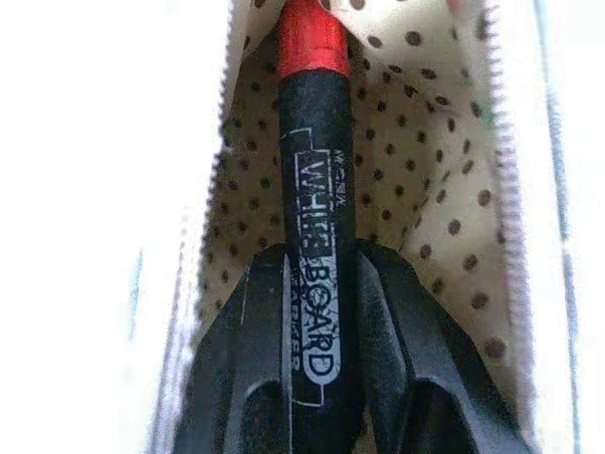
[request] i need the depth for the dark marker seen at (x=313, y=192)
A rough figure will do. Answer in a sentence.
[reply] The distance between the lens and the dark marker seen at (x=313, y=192) is 4 in.
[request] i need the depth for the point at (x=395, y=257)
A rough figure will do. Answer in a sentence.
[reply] The distance between the lens and the point at (x=395, y=257) is 3 in.
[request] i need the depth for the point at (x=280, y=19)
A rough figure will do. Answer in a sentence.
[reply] The distance between the lens and the point at (x=280, y=19) is 4 in.
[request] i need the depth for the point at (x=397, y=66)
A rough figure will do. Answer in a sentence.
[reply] The distance between the lens and the point at (x=397, y=66) is 4 in.
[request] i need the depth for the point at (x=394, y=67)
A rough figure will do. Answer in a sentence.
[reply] The distance between the lens and the point at (x=394, y=67) is 4 in.
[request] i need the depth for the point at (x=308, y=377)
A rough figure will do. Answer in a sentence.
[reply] The distance between the lens and the point at (x=308, y=377) is 3 in.
